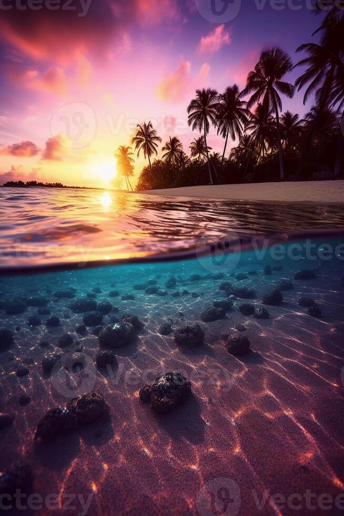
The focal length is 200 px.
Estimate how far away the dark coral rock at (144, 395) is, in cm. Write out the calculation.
Edges: (145, 385), (144, 403)
True size ≈ 33.2 cm
Apparent size = √((145 - 144)² + (403 - 385)²) = 18 px
Distance from the camera = focal length · true size / apparent size = 200 · 33.2 / 18 = 368.9 cm
